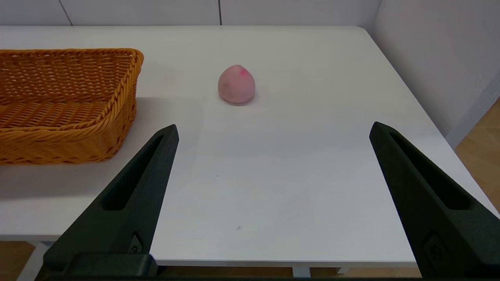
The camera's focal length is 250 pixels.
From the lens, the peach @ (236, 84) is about 15.4 in away.
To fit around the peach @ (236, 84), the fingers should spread 2.4 in.
